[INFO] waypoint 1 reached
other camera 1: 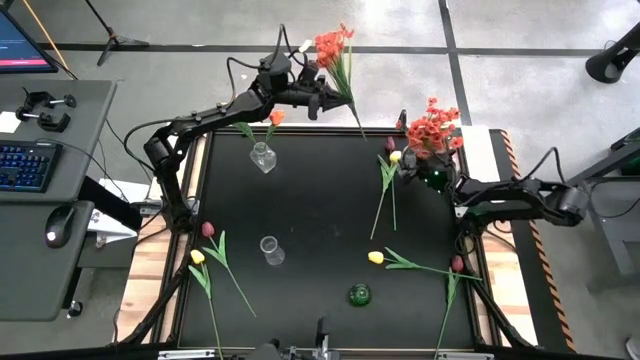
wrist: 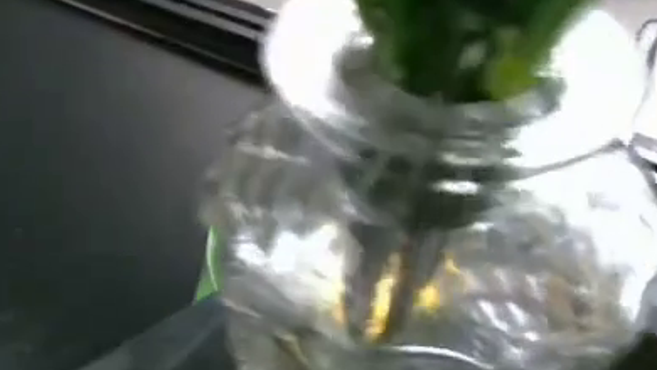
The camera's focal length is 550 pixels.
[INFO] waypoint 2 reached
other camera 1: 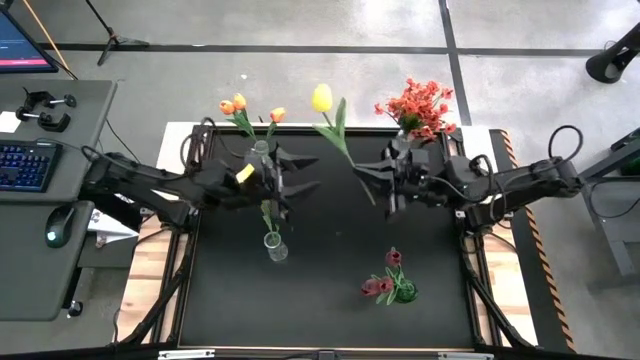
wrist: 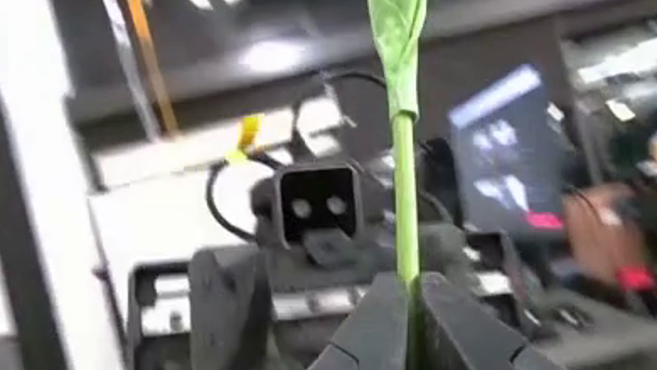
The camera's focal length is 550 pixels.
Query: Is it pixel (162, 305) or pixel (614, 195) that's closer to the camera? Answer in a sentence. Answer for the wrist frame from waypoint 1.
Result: That would be pixel (614, 195).
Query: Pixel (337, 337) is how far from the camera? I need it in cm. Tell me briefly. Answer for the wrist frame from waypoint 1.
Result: 6.8 centimeters.
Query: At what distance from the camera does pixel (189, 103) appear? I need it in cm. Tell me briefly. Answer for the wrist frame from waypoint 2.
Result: 361.3 centimeters.
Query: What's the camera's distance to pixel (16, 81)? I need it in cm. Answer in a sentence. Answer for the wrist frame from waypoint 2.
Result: The depth is 348.4 centimeters.
